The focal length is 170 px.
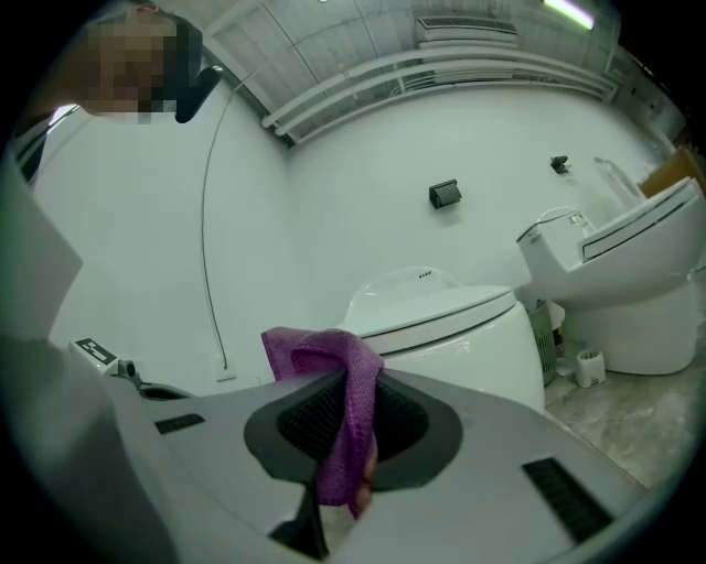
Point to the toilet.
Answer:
(468, 331)

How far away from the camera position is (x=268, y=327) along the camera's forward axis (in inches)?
32.31

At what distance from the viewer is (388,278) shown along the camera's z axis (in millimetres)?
658

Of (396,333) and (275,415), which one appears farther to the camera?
(396,333)

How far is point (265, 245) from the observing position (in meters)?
0.99

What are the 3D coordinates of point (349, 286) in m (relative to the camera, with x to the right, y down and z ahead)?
(-0.039, 0.022, 1.061)

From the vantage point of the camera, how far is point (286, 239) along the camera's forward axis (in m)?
1.23

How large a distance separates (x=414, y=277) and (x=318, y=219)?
0.96 meters

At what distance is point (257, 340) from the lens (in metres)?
0.72

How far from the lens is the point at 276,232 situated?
1.14 m

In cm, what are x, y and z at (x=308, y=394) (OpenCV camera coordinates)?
(-2.2, 5.3, 6.9)

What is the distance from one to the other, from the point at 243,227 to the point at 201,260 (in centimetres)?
36.5

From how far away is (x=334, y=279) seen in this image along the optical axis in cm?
110.9

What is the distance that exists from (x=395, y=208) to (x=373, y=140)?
33.26 inches

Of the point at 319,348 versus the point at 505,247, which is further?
the point at 505,247

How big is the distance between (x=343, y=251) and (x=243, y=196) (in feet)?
2.54

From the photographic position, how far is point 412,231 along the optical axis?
976 mm

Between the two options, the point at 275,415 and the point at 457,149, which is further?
the point at 457,149
